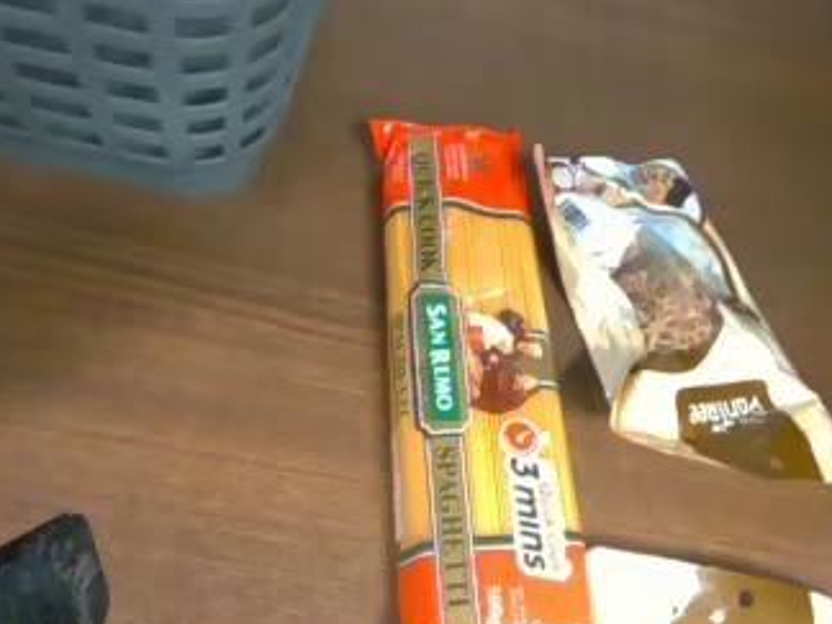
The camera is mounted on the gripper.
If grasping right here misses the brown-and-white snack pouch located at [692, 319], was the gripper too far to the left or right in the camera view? left
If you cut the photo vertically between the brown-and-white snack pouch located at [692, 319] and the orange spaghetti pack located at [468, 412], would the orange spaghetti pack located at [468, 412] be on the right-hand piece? no
